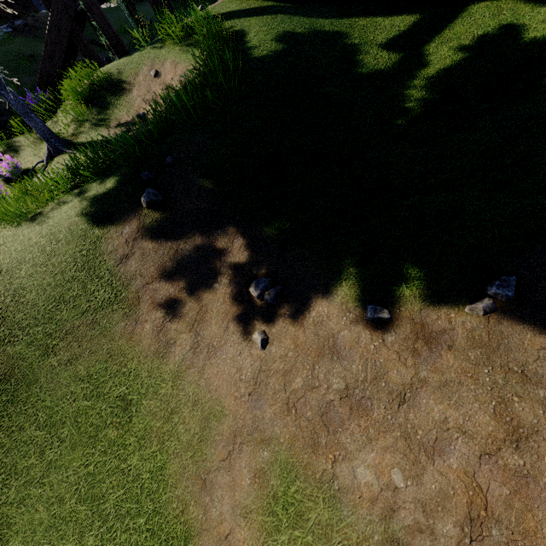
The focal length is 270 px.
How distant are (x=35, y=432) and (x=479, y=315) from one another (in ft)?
16.4

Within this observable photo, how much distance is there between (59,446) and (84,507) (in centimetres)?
77

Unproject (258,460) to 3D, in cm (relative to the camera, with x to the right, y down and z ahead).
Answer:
(-12, 166, 242)

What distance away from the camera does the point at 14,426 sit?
11.1 feet

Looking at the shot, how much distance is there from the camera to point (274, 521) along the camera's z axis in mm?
2166

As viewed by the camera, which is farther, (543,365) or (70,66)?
(70,66)

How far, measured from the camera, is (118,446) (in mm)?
3018

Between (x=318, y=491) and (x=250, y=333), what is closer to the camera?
(x=318, y=491)

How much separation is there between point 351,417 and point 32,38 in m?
20.1

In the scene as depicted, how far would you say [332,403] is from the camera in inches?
93.0

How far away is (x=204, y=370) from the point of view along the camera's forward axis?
10.2ft

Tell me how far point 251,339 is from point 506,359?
2.23 m

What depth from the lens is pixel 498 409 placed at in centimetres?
192

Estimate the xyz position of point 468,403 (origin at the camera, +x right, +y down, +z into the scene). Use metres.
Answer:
(1.43, 0.95, 2.00)

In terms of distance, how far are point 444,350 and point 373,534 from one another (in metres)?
1.42

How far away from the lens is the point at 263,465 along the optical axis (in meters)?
2.38

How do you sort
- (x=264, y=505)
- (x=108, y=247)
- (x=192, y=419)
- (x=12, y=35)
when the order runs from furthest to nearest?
(x=12, y=35)
(x=108, y=247)
(x=192, y=419)
(x=264, y=505)

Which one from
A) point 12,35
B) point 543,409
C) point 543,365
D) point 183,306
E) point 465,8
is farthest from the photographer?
point 12,35

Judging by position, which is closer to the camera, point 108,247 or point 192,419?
point 192,419

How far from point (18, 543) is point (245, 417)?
2.74m

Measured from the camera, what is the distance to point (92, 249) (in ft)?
13.6

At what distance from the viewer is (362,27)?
206 inches

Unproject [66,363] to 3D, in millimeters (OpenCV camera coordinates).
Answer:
(-2720, 1195, 3590)
